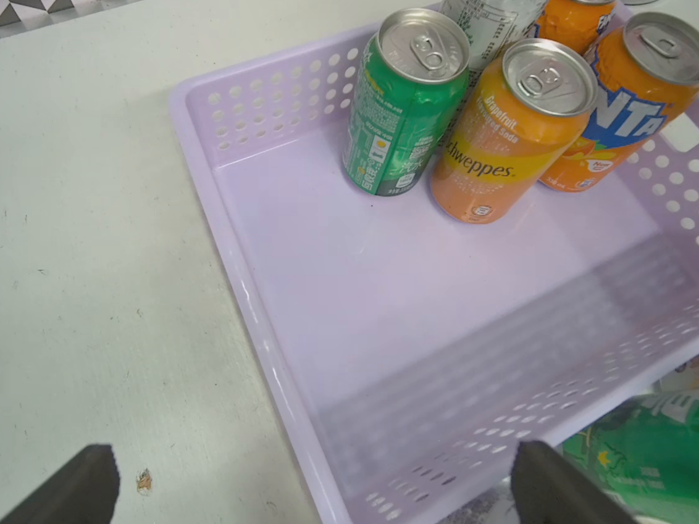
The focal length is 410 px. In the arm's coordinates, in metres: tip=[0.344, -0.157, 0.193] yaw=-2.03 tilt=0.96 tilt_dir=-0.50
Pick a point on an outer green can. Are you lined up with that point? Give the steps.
Outer green can: at (413, 81)
Where the gripper would land if it went straight down: (282, 454)
Error right in the picture ≈ 0.071 m
Error up in the picture ≈ 0.174 m
Picture right, in the arm's axes = (cos(yaw), sin(yaw)) = (cos(-2.03), sin(-2.03)) = (-0.443, -0.896)
Picture up, in the arm's axes = (-sin(yaw), cos(yaw)) = (0.896, -0.443)
Move = error right × picture right + error up × picture up = 0.071 × (-0.443, -0.896) + 0.174 × (0.896, -0.443) = (0.124, -0.141) m
Goal = tip + move = (0.344, -0.157) + (0.124, -0.141) = (0.468, -0.298) m
Length of the move = √(0.124² + (-0.141)²) = 0.188 m
Lined up (within 0.02 m)? 0.188 ≥ 0.02, so no
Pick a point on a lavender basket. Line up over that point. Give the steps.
Lavender basket: at (446, 339)
Where the gripper would land if it went straight down: (282, 454)
Error right in the picture ≈ 0.113 m
Error up in the picture ≈ 0.066 m
Picture right, in the arm's axes = (cos(yaw), sin(yaw)) = (cos(-2.03), sin(-2.03)) = (-0.443, -0.896)
Picture up, in the arm's axes = (-sin(yaw), cos(yaw)) = (0.896, -0.443)
Move = error right × picture right + error up × picture up = 0.113 × (-0.443, -0.896) + 0.066 × (0.896, -0.443) = (0.009, -0.130) m
Goal = tip + move = (0.344, -0.157) + (0.009, -0.130) = (0.353, -0.287) m
Length of the move = √(0.009² + (-0.130)²) = 0.130 m
Lined up to begin with (within 0.02 m)? 0.130 ≥ 0.02, so no
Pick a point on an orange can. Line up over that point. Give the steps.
Orange can: at (524, 115)
Where the gripper would land if it went straight down: (282, 454)
Error right in the picture ≈ 0.133 m
Error up in the picture ≈ 0.156 m
Picture right, in the arm's axes = (cos(yaw), sin(yaw)) = (cos(-2.03), sin(-2.03)) = (-0.443, -0.896)
Picture up, in the arm's axes = (-sin(yaw), cos(yaw)) = (0.896, -0.443)
Move = error right × picture right + error up × picture up = 0.133 × (-0.443, -0.896) + 0.156 × (0.896, -0.443) = (0.081, -0.188) m
Goal = tip + move = (0.344, -0.157) + (0.081, -0.188) = (0.425, -0.345) m
Length of the move = √(0.081² + (-0.188)²) = 0.205 m
Lined up to begin with (within 0.02 m)? 0.205 ≥ 0.02, so no
